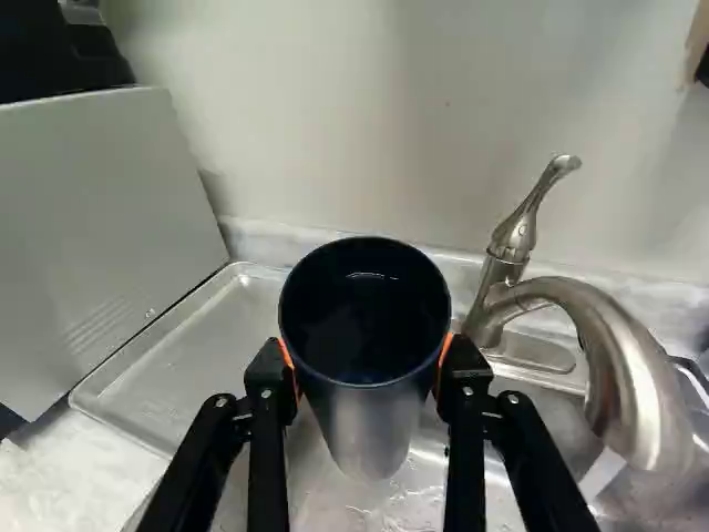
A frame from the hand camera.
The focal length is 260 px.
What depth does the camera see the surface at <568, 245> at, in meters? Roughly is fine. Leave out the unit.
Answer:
0.39
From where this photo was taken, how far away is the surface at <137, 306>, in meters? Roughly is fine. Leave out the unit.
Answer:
0.38
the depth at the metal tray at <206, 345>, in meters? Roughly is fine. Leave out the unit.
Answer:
0.41
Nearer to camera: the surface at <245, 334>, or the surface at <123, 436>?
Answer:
surface at <123, 436>
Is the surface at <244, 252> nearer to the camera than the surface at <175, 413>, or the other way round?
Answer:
surface at <175, 413>
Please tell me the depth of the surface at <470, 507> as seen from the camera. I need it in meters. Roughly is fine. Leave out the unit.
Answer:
0.08
